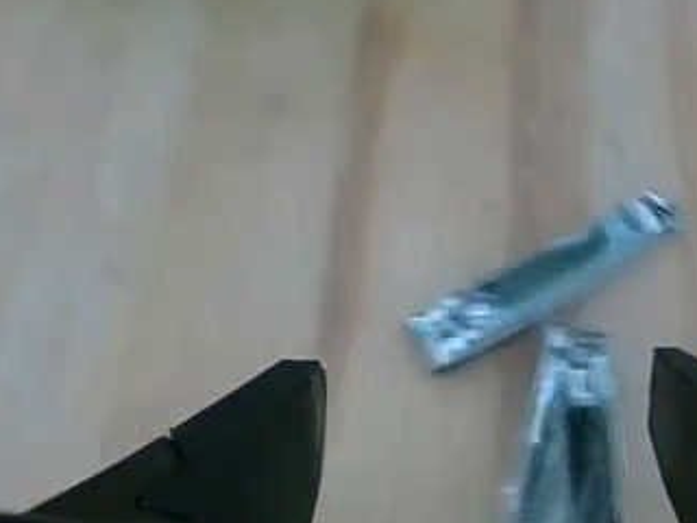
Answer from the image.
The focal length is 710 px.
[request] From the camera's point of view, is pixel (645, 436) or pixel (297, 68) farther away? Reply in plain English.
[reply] Pixel (297, 68) is further.
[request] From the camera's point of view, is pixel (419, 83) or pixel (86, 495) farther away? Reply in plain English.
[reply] Pixel (419, 83) is further.
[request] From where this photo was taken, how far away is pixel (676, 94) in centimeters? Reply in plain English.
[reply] About 20.6cm from the camera.
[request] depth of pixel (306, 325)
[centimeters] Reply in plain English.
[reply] 18.8cm.
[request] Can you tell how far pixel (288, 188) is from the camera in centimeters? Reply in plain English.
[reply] It's about 20.3cm away.
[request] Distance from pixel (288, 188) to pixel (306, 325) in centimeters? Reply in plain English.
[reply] That's roughly 4.1cm.
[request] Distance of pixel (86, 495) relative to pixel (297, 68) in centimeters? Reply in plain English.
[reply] Roughly 17.2cm.
